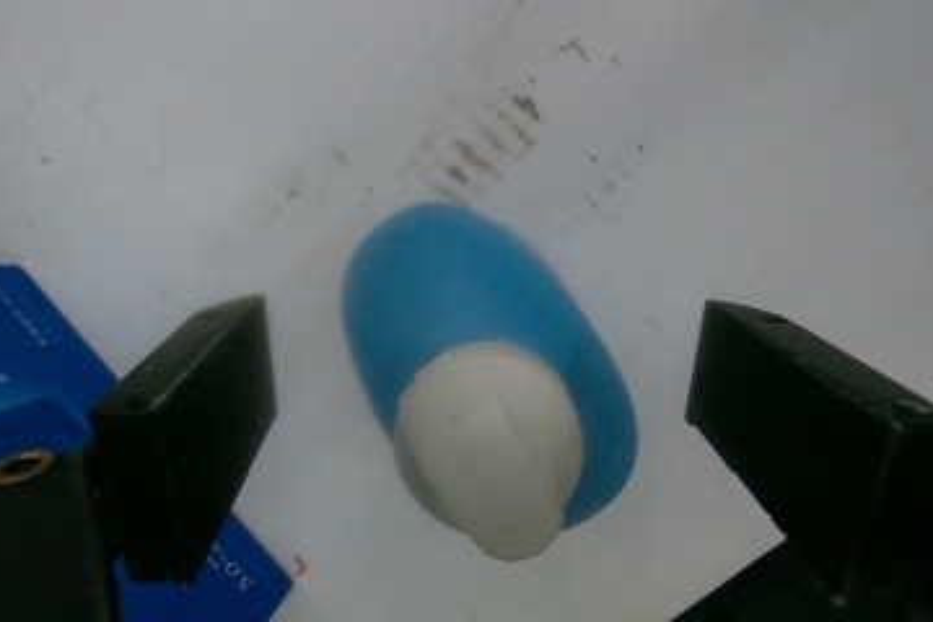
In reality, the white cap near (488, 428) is 3.2 cm wide.
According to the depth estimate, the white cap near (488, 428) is 8.9 cm from the camera.
